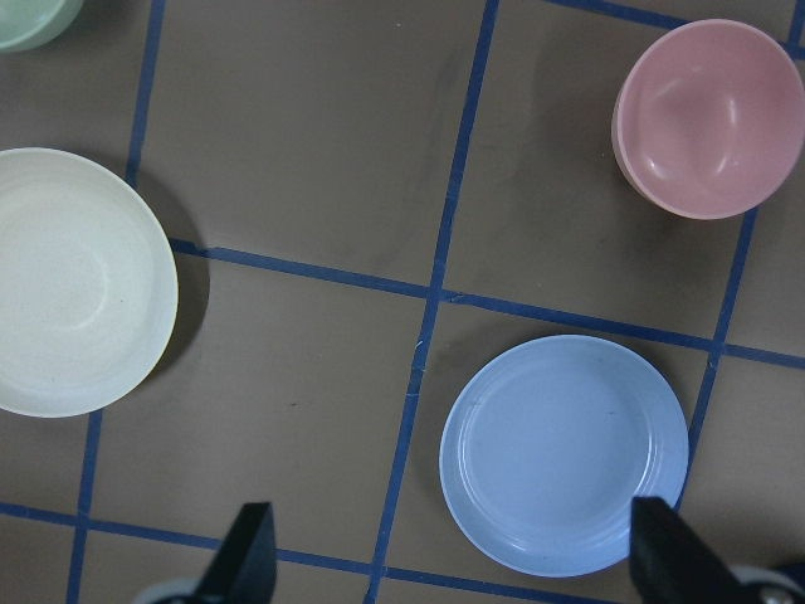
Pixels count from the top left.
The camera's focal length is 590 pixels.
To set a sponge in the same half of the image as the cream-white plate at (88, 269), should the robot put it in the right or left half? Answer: Left.
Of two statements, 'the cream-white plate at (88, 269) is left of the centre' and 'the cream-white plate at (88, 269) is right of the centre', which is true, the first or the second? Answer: The first.
